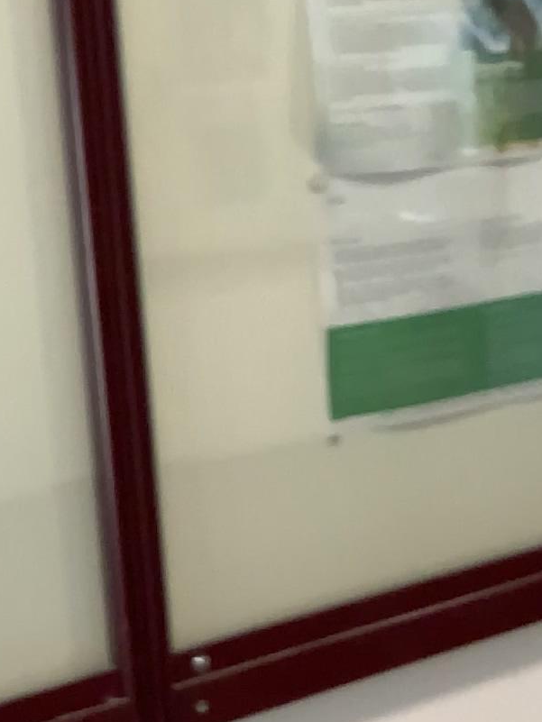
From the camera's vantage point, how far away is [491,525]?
1.83 meters

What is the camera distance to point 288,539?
166 centimetres

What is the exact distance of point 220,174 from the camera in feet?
5.12

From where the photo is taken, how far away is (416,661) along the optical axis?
1807mm

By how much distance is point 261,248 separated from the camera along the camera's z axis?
1.60 meters

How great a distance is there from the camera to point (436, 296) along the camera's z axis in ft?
5.68

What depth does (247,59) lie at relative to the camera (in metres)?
1.56

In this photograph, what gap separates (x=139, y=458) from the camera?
1509 millimetres
